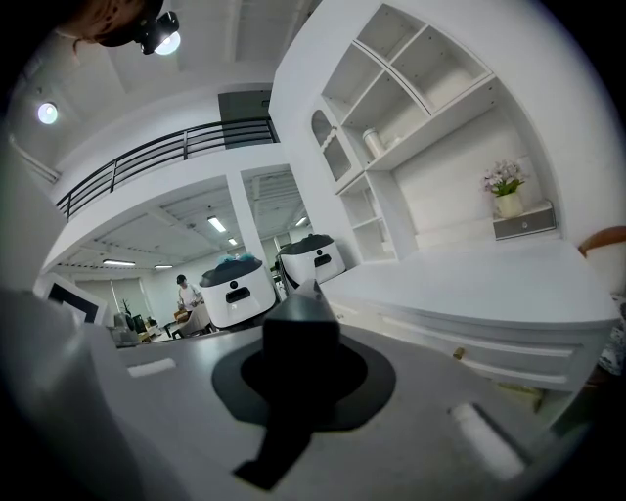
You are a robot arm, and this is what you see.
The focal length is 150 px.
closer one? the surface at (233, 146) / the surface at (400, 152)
Going with the surface at (400, 152).

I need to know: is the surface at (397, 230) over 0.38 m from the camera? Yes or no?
Yes

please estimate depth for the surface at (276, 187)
3.20 m.

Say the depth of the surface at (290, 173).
About 2.83 m.

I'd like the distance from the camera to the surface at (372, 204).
Close to 1.03 m.

